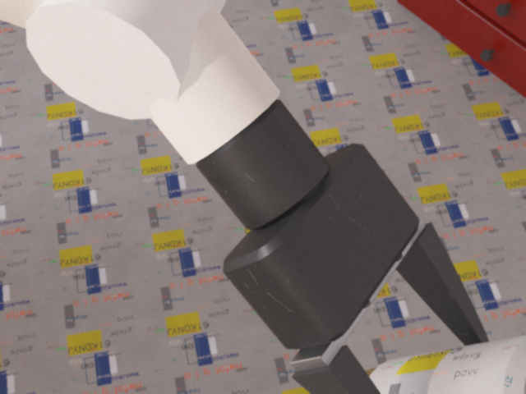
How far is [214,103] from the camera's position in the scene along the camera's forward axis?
0.351 m

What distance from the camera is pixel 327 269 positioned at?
0.360 meters

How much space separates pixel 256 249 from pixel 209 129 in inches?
2.18

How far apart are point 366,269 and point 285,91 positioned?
1472 millimetres

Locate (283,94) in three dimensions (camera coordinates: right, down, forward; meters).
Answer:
(0.044, -0.225, 1.818)

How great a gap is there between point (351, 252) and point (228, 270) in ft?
0.182

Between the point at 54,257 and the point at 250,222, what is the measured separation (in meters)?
1.292

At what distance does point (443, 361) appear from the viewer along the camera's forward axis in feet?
1.319

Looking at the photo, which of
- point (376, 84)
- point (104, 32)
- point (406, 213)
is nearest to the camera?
point (104, 32)

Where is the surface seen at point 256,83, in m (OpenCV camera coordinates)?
(-0.003, -0.050, 0.360)

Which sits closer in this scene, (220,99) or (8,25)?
(220,99)

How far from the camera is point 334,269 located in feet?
1.191

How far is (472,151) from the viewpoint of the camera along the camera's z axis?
1.742 m

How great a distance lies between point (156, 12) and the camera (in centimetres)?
32.8

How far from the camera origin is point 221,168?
363 mm

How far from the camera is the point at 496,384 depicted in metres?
0.362

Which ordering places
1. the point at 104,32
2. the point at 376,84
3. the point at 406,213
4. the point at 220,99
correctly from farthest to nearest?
the point at 376,84
the point at 406,213
the point at 220,99
the point at 104,32

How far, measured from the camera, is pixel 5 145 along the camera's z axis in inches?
68.42

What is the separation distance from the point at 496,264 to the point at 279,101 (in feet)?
4.315

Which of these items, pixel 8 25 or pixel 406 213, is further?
pixel 8 25

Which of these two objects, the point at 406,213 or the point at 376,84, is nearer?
the point at 406,213

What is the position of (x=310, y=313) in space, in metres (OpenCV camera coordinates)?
(0.020, 0.050, 0.355)

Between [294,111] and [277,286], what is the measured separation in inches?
57.40
